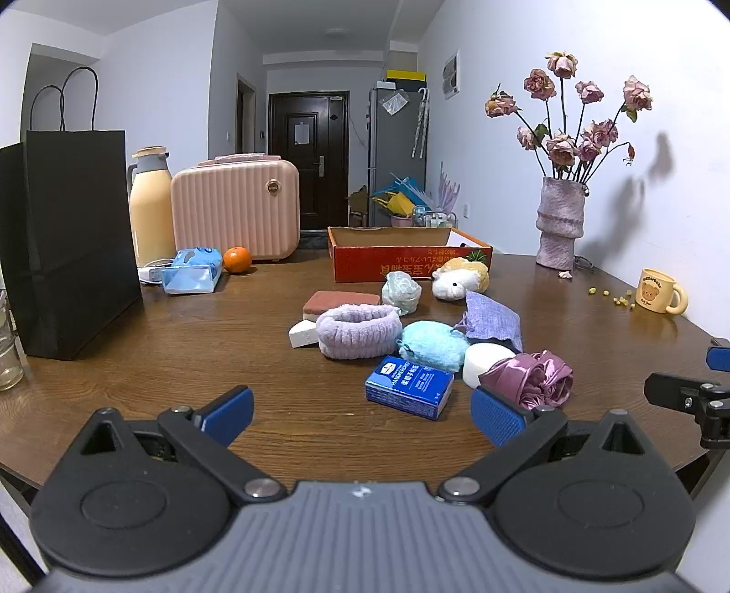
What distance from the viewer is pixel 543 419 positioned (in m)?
0.08

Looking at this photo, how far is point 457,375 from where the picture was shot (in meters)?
0.37

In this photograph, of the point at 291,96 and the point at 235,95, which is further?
the point at 291,96

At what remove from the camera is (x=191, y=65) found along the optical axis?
2.17 metres

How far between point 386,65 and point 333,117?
47.40 inches

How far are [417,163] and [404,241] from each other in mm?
2607

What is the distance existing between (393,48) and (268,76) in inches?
79.59

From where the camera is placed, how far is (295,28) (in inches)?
115.11

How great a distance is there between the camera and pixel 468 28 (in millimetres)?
1636

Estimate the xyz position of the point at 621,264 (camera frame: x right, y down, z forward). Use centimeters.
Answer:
(73.9, -11.4, 76.8)

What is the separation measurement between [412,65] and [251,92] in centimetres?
203.2

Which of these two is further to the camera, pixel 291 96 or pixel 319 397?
pixel 291 96

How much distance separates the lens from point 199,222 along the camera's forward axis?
71.5cm

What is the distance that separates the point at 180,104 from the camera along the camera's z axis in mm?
2312

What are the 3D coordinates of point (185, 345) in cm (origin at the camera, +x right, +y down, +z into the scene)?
(-24.1, 5.6, 41.6)

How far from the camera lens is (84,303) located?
389 millimetres

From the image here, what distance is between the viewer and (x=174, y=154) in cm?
248.6

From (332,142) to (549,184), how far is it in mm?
4476

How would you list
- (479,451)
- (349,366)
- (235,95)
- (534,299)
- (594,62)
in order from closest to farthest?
1. (479,451)
2. (349,366)
3. (534,299)
4. (594,62)
5. (235,95)

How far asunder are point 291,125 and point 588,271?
475.6cm

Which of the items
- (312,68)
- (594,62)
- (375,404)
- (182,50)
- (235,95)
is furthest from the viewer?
(312,68)

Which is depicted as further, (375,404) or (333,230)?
(333,230)

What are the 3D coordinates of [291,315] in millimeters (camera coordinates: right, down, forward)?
(-110, 17, 515)
